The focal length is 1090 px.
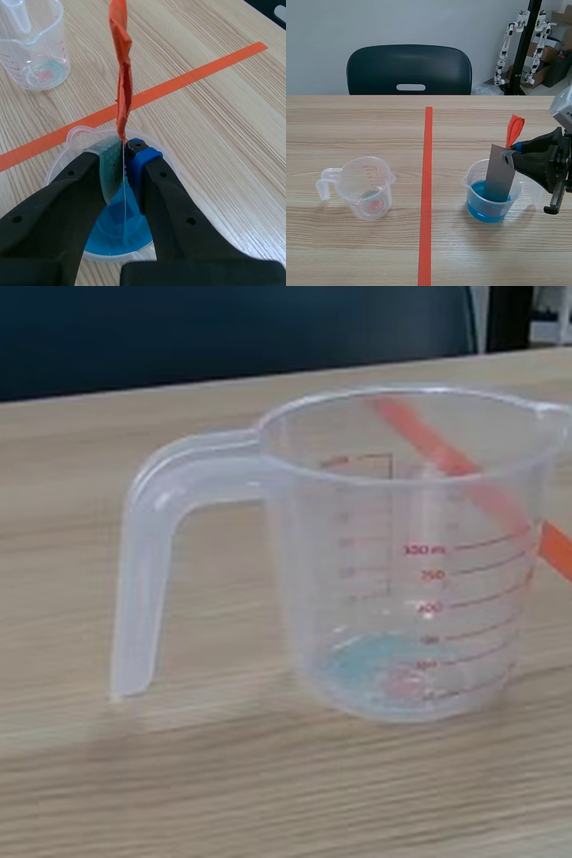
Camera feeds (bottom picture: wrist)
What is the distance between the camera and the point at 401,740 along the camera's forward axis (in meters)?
0.336

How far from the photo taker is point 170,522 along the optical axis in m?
0.330

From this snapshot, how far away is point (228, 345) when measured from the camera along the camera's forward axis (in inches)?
32.08

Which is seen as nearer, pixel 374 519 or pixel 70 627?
pixel 374 519

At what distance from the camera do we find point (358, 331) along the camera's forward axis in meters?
0.831

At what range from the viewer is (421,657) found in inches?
12.87

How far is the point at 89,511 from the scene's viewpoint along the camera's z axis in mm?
519

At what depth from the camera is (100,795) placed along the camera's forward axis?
12.28 inches

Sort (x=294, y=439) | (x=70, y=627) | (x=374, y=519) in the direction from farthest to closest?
(x=70, y=627) → (x=294, y=439) → (x=374, y=519)

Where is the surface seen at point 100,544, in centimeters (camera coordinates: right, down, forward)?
(-8.1, -1.1, 48.1)

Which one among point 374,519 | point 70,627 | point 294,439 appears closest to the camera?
point 374,519

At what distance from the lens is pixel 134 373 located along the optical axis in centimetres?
80.3

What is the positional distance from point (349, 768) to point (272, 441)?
104 mm

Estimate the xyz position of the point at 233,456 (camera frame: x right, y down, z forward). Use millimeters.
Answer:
(-16, -34, 332)

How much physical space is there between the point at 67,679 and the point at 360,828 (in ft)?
0.421

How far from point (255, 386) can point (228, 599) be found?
0.293m

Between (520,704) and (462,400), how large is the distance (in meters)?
0.101

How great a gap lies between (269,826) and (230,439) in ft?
0.387

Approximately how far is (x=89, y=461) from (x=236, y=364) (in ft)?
0.864

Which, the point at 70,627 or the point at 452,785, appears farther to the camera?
the point at 70,627

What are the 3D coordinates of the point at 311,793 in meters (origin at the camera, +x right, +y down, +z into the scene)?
(0.007, 0.064, 0.312)

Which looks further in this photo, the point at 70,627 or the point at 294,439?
the point at 70,627

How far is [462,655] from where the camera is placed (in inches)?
12.98
